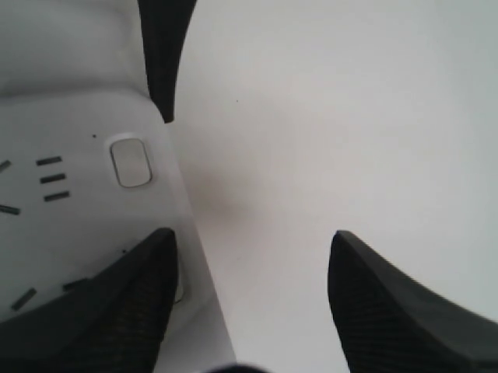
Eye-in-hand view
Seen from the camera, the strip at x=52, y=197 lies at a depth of 11.8 centimeters.
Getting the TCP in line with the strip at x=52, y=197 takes 6.1 centimeters to the left and 2.4 centimeters up.
